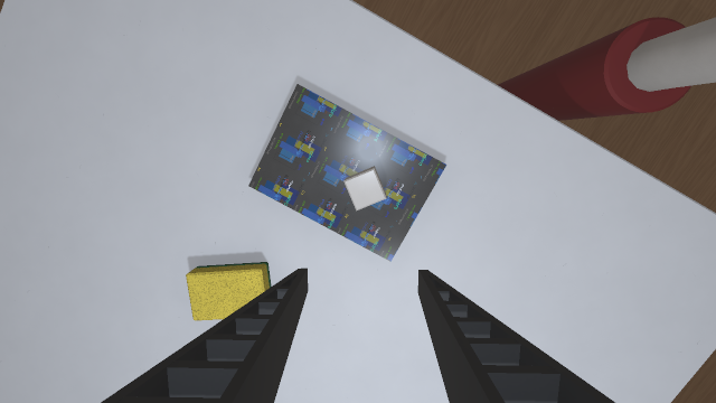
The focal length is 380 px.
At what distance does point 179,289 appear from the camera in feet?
1.52

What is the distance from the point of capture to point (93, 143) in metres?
0.44

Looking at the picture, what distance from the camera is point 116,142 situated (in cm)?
43.7

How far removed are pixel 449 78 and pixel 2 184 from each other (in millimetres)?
536

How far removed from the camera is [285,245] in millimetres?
446

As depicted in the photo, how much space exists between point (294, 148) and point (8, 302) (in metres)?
0.42

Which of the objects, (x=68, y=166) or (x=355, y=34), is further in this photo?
(x=68, y=166)

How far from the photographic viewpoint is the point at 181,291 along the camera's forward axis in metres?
0.46

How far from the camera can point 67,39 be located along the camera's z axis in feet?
1.38

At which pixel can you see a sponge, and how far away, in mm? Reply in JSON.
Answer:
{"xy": [225, 288], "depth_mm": 430}

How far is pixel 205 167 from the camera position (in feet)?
1.43

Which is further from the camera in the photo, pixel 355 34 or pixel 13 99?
pixel 13 99

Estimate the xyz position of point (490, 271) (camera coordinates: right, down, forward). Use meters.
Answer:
(0.152, 0.080, 0.436)

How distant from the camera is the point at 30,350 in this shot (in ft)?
1.61

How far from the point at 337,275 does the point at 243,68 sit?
0.26m

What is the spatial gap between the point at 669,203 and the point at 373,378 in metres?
0.39

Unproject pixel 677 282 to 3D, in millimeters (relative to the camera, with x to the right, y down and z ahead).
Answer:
(357, 91, 425)

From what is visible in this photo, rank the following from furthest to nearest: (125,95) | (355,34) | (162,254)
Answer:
1. (162,254)
2. (125,95)
3. (355,34)

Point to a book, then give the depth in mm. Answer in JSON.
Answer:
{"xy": [338, 152], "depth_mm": 410}

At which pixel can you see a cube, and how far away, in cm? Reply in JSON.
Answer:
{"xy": [365, 188], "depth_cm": 38.1}
